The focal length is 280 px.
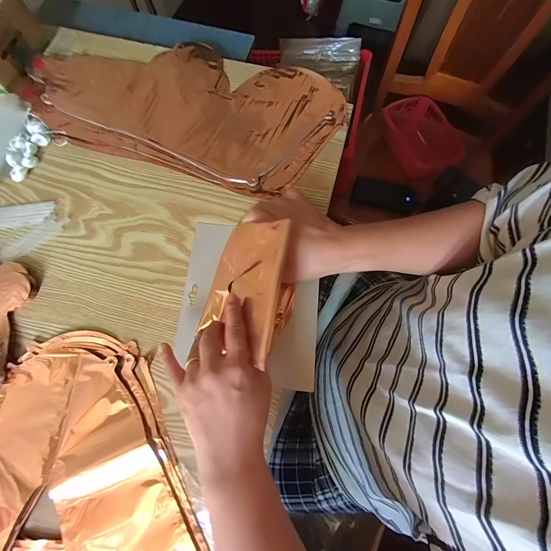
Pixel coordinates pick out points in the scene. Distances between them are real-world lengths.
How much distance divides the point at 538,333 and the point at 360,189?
2.042 feet

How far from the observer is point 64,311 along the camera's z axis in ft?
1.13

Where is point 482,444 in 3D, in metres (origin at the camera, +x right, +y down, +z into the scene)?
(0.138, 0.113, 0.186)

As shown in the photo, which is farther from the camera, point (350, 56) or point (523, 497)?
point (350, 56)

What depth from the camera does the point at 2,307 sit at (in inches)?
13.35

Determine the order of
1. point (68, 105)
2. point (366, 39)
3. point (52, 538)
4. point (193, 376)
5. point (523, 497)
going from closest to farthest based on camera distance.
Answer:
point (523, 497) → point (193, 376) → point (52, 538) → point (68, 105) → point (366, 39)

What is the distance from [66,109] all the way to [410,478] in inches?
24.52

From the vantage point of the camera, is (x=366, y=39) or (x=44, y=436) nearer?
(x=44, y=436)

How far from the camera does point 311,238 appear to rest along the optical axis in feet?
0.99

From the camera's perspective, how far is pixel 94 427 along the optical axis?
0.30 m

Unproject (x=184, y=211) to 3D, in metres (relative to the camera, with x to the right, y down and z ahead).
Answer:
(-0.123, -0.087, 0.377)

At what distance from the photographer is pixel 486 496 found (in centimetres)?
17.0

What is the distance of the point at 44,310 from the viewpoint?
0.34 meters

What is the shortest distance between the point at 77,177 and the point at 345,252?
1.268ft

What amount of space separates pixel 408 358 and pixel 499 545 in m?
0.15

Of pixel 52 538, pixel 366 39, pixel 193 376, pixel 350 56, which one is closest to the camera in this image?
pixel 193 376

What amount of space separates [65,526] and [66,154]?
1.505 ft

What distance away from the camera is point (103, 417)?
30.0cm

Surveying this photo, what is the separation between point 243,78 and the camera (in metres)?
0.44

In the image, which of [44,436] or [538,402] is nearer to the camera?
[538,402]

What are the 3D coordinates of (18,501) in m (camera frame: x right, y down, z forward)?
(-0.261, 0.229, 0.282)

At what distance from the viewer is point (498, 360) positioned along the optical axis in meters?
0.20

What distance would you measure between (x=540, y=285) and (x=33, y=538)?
0.51m
